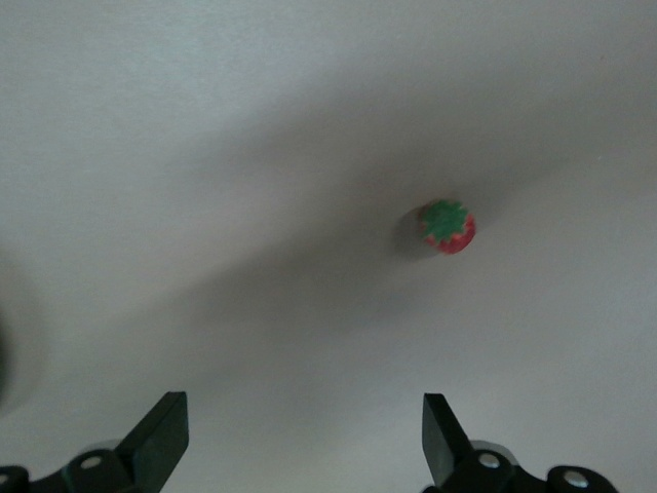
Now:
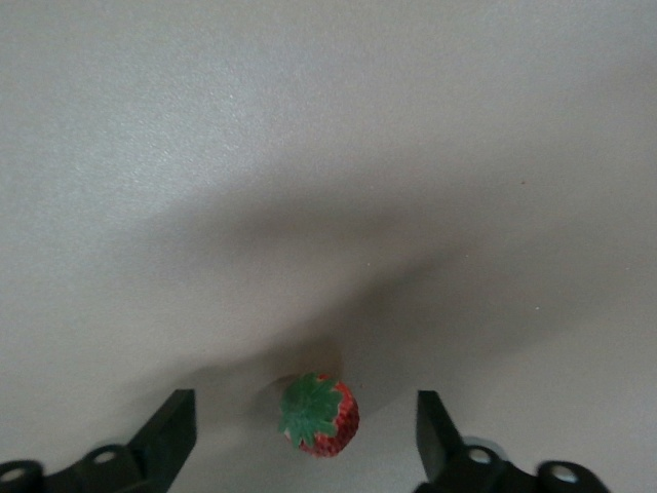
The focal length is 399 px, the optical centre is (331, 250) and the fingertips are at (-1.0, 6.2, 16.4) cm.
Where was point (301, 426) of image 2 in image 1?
[442, 229]
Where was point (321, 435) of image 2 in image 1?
[456, 234]
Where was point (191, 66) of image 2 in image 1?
out of view
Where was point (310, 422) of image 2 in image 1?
[448, 226]
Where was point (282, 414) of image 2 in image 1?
[427, 224]
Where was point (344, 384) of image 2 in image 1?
[466, 206]
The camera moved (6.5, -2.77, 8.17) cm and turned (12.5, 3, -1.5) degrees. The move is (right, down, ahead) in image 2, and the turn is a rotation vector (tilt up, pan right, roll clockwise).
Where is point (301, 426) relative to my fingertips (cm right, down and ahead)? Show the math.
Match in image 1: (442, 229)
Lens distortion: small
With the camera's turn undone = (442, 229) rotated by (-12.5, -3, 1.5) degrees = (420, 319)
Parallax in x = 420 - 301 = 119 px
Pixels from centre = 420 - 331 = 89 px
Depth = (focal length * move right - pixels from centre * move ahead) / parallax = (399 * 6.5 - 89 * 8.17) / 119 = (2593.5 - 727.13) / 119 = 1866.37 / 119 = 15.7 cm
Right of the camera = (x - centre x) * depth / focal length = (301 - 331) * 15.7 / 399 = -1.2 cm
Down from the camera = (y - centre y) * depth / focal length = (426 - 250) * 15.7 / 399 = 6.9 cm
From the fingertips = (right, down, depth) - fingertips = (-1.2, 6.9, 15.7) - (-1.0, 6.2, 16.4) = (-0.2, 0.7, -0.7) cm
Between the fingers? yes
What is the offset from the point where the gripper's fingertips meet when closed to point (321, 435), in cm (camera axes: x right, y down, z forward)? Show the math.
Match in image 1: (456, 234)
Lens distortion: small
With the camera's turn undone = (456, 234) rotated by (-12.5, -3, 1.5) degrees = (434, 324)
Parallax in x = 434 - 321 = 113 px
Pixels from centre = 434 - 331 = 103 px
Depth = (focal length * move right - pixels from centre * move ahead) / parallax = (399 * 6.5 - 103 * 8.17) / 113 = (2593.5 - 841.51) / 113 = 1751.99 / 113 = 15.5 cm
Right of the camera = (x - centre x) * depth / focal length = (321 - 331) * 15.5 / 399 = -0.4 cm
Down from the camera = (y - centre y) * depth / focal length = (435 - 250) * 15.5 / 399 = 7.2 cm
From the fingertips = (right, down, depth) - fingertips = (-0.4, 7.2, 15.5) - (-1.0, 6.2, 16.4) = (0.6, 1.0, -0.9) cm
Between the fingers? yes
